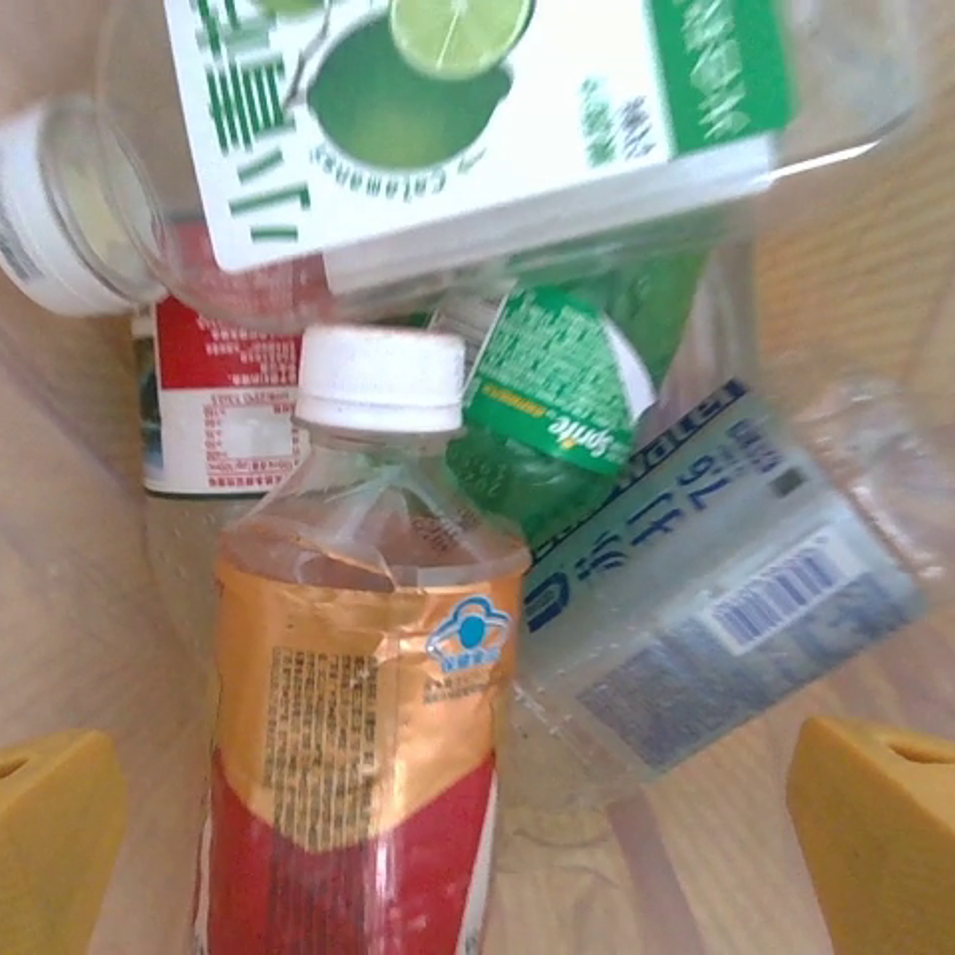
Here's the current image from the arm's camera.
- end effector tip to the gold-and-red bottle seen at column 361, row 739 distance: 0.03 meters
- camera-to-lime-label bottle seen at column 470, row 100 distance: 0.12 meters
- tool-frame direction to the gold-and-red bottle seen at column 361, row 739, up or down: down
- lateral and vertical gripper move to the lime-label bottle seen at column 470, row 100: 0.00 meters right; 0.07 meters up
